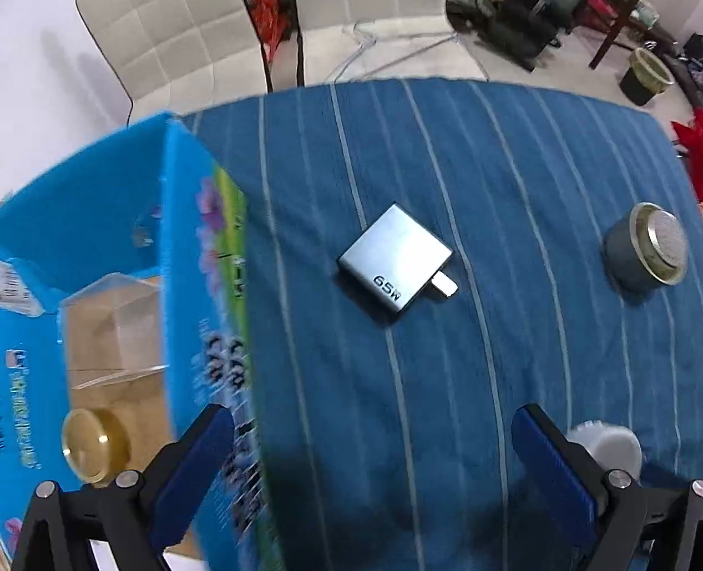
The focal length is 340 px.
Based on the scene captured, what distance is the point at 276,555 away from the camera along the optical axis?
17.9cm

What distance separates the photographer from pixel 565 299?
21.8cm

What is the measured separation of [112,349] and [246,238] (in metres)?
0.149

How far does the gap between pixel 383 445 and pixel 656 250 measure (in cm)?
24.5

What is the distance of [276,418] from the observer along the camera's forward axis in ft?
0.701

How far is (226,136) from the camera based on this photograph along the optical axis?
26.6cm

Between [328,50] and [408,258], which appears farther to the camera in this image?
[328,50]

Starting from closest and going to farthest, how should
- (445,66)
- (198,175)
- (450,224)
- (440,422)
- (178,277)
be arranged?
1. (178,277)
2. (198,175)
3. (440,422)
4. (450,224)
5. (445,66)

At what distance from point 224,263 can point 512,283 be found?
0.634 ft

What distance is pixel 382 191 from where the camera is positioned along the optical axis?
24.4 centimetres

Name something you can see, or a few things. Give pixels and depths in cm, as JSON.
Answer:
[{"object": "box", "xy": [91, 239], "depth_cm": 19.6}]

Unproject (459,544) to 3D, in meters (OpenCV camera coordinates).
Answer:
(0.075, 0.186, 0.184)

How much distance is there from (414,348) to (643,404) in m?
0.212

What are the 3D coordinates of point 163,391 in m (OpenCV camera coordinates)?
(-0.144, 0.078, 0.222)

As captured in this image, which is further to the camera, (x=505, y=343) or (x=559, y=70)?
(x=559, y=70)

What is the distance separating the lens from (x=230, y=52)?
0.696 metres

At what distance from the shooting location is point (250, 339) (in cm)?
22.6

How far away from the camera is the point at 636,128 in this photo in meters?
0.249
